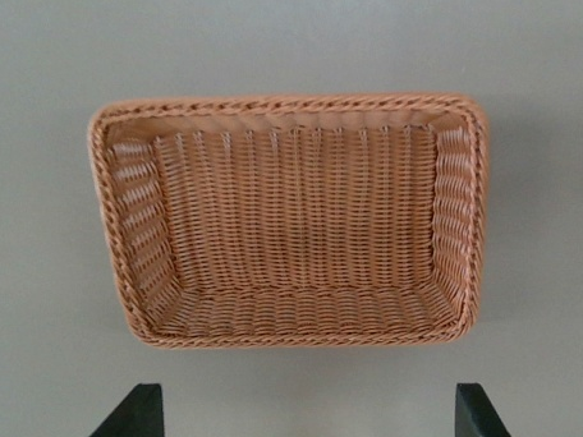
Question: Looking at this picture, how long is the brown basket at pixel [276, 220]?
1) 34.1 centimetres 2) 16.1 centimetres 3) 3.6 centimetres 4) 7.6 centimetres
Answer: 1) 34.1 centimetres

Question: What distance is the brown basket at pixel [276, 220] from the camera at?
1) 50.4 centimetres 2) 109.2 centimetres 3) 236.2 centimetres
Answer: 1) 50.4 centimetres

